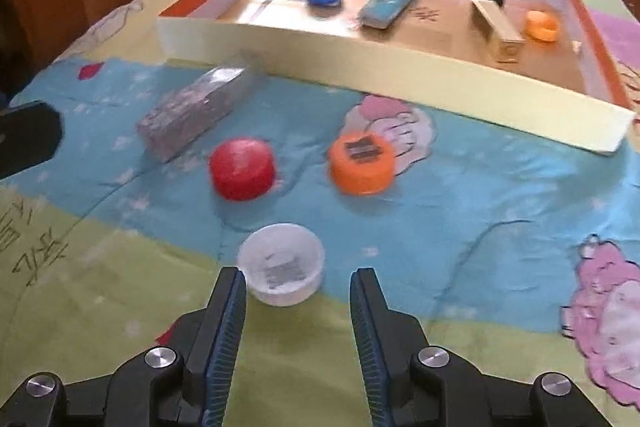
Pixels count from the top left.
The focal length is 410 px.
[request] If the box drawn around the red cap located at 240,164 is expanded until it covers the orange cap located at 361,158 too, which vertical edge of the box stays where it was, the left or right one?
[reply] left
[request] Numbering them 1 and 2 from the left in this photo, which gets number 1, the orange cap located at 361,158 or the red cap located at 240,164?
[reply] the red cap
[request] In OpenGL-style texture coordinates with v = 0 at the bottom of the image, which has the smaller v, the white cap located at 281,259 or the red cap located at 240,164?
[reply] the white cap
